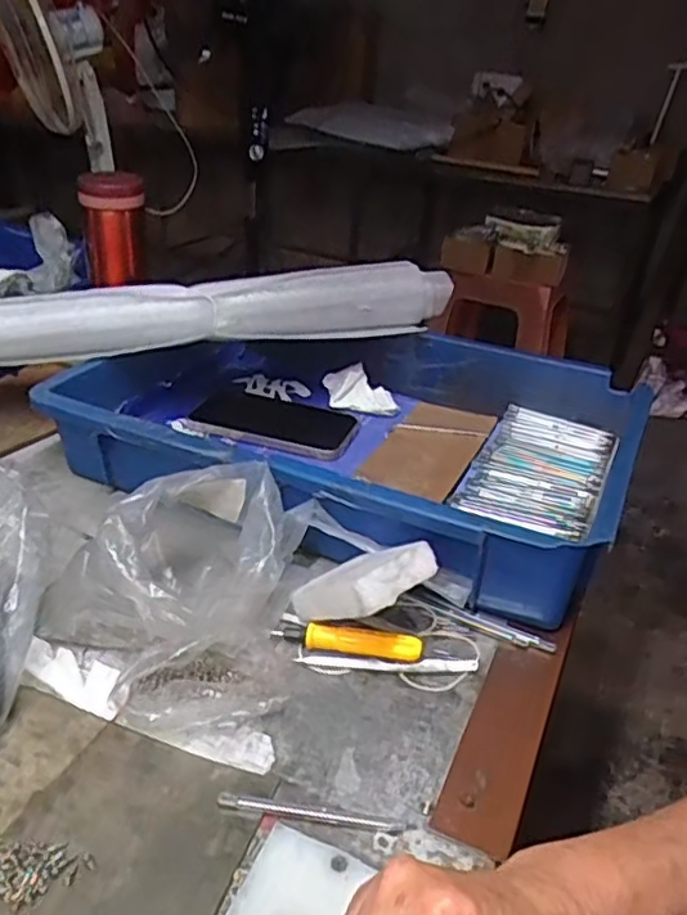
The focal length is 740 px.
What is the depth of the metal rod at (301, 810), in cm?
35.3
